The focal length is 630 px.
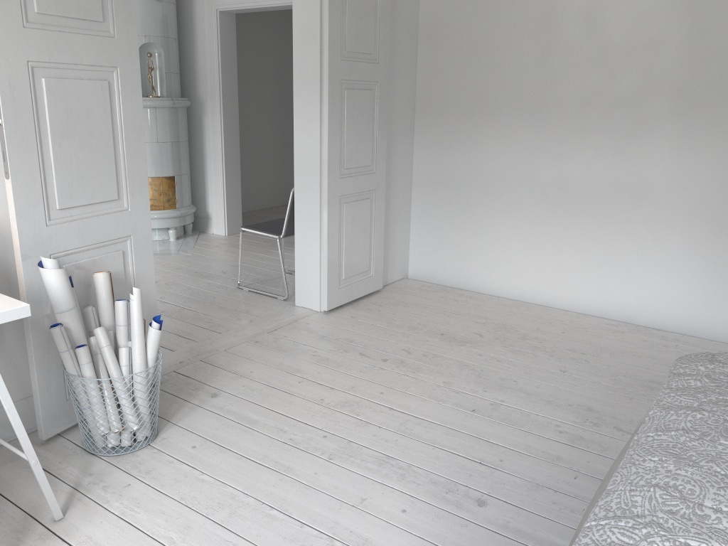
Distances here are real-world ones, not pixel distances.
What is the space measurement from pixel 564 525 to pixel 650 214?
2.45 meters

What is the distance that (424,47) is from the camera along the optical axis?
15.1ft

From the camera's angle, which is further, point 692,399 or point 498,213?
point 498,213

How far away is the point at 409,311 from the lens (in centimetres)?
425

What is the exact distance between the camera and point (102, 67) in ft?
8.40

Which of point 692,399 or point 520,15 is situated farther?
point 520,15

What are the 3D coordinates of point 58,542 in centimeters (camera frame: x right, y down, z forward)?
(-97, 87, 201)

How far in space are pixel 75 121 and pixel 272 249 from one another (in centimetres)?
343

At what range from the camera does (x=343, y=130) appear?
3978 millimetres

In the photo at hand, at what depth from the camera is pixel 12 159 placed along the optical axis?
7.43 feet

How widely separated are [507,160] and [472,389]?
193 cm

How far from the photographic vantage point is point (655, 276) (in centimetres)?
402

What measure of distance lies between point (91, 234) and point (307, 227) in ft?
5.52

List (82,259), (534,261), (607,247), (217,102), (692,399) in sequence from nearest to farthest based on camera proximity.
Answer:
(692,399) < (82,259) < (607,247) < (534,261) < (217,102)

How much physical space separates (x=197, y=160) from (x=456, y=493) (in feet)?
16.3

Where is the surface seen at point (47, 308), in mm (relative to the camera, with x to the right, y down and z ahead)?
(-1244, 147, 2476)

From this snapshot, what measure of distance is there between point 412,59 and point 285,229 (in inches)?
61.9

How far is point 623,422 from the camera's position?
2833 mm

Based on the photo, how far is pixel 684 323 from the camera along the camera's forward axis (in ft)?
13.0

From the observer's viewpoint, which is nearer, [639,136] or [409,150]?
[639,136]

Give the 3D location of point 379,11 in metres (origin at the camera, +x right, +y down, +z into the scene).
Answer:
(0.10, -1.67, 4.07)

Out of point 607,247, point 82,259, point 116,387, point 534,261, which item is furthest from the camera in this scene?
point 534,261

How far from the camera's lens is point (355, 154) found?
412 cm
